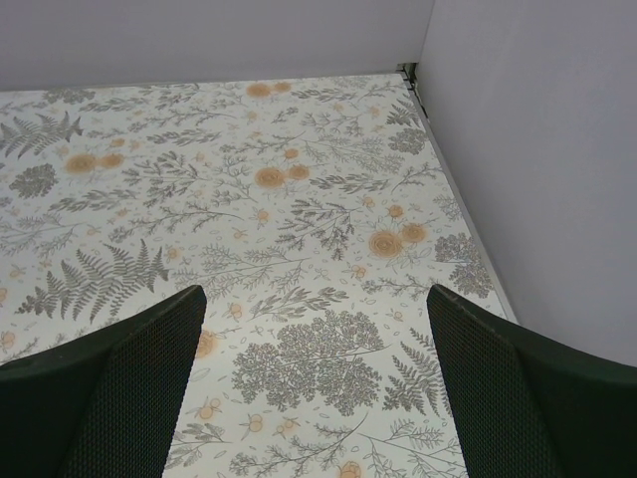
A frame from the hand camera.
Of the spot at pixel (457,224) and the spot at pixel (18,413), the camera is closer to the spot at pixel (18,413).
Of the two, the spot at pixel (532,97) and the spot at pixel (75,362), the one nearest the camera is the spot at pixel (75,362).
Of the spot at pixel (200,302) and the spot at pixel (292,202), the one in front from the camera's view is the spot at pixel (200,302).
